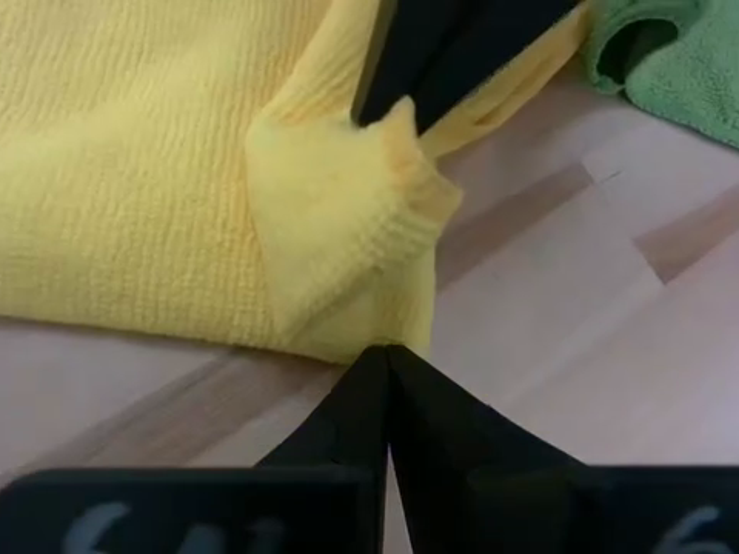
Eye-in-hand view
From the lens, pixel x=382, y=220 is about 9 centimeters away.
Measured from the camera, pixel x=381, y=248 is 9 centimeters away.
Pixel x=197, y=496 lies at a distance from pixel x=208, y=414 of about 7 centimeters.
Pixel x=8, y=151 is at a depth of 10 centimeters.
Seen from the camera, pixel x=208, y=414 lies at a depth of 10 centimeters.
